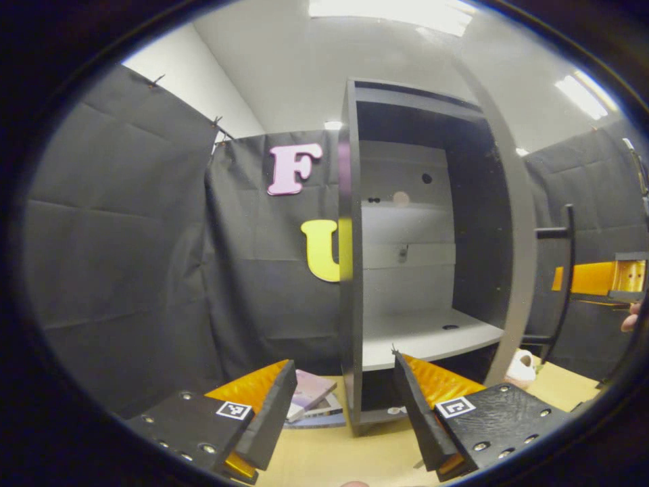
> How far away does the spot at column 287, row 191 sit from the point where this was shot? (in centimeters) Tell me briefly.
The estimated depth of the spot at column 287, row 191 from the camera is 106.6 centimeters.
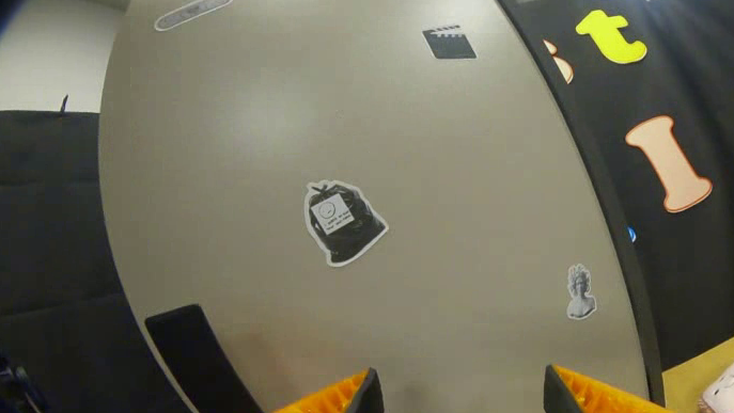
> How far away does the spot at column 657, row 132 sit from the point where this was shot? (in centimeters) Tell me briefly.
The estimated depth of the spot at column 657, row 132 from the camera is 67.0 centimeters.
